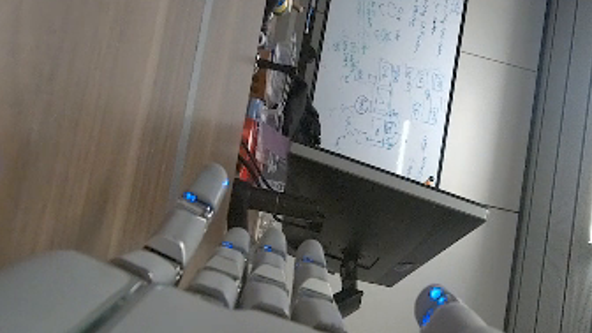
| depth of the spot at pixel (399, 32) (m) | 2.20 |
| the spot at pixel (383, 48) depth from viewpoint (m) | 2.19 |
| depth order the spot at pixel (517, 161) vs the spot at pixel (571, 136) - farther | spot at pixel (517, 161) |
